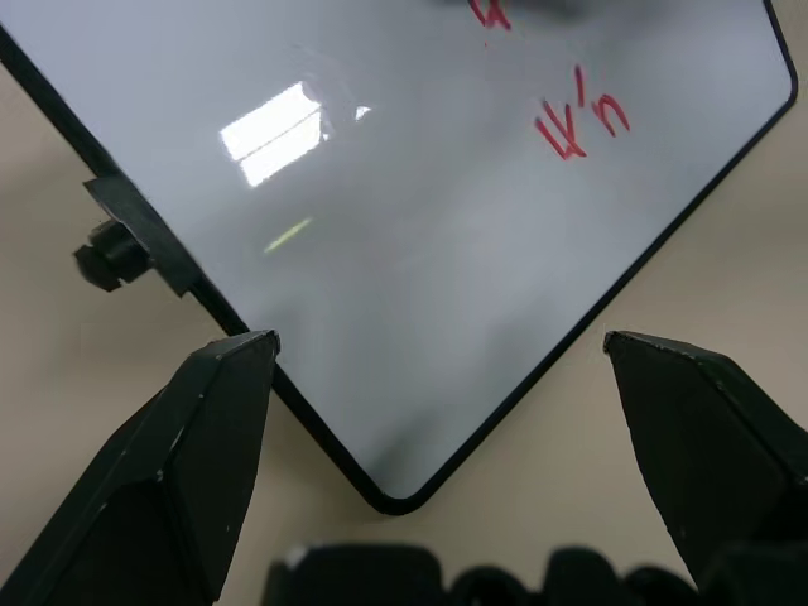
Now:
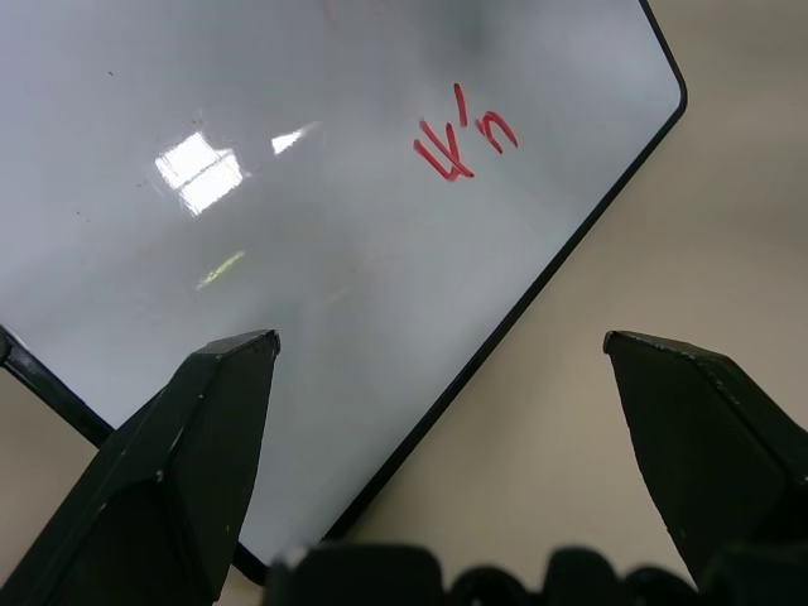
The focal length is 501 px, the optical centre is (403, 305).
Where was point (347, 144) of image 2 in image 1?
[476, 118]
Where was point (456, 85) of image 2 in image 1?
[577, 67]
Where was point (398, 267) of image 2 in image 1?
[513, 237]
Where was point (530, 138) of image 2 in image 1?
[641, 123]
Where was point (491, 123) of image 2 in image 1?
[606, 106]
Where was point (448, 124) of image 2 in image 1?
[567, 104]
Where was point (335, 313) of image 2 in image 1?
[455, 275]
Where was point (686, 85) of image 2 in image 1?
[799, 77]
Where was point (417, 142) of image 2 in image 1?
[538, 119]
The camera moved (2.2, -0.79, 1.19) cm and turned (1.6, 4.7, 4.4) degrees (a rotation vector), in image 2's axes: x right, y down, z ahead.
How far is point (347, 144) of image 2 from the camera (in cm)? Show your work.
In image 1: (476, 118)
Lens distortion: small
Without the rotation = (476, 118) rotated by (-1.6, -4.7, -4.4) degrees = (420, 132)
Shift in x = 420 - 347 = 73 px
Pixels from centre = 420 - 403 = 17 px
Depth = (focal length * move right - pixels from centre * move ahead) / shift = (501 * 2.2 - 17 * 1.19) / 73 = (1102.2 - 20.23) / 73 = 1081.97 / 73 = 14.8 cm
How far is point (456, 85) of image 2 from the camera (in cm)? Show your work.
In image 1: (577, 67)
Lens distortion: small
Without the rotation = (577, 67) rotated by (-1.6, -4.7, -4.4) degrees = (513, 79)
Shift in x = 513 - 456 = 57 px
Pixels from centre = 513 - 403 = 110 px
Depth = (focal length * move right - pixels from centre * move ahead) / shift = (501 * 2.2 - 110 * 1.19) / 57 = (1102.2 - 130.9) / 57 = 971.3 / 57 = 17.0 cm
